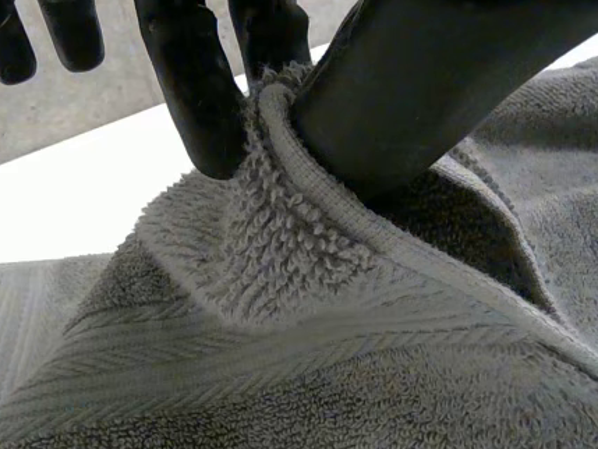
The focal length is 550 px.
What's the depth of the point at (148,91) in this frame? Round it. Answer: approximately 70 cm
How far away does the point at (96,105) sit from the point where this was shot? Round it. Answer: approximately 67 cm
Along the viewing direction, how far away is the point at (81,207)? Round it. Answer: approximately 51 cm
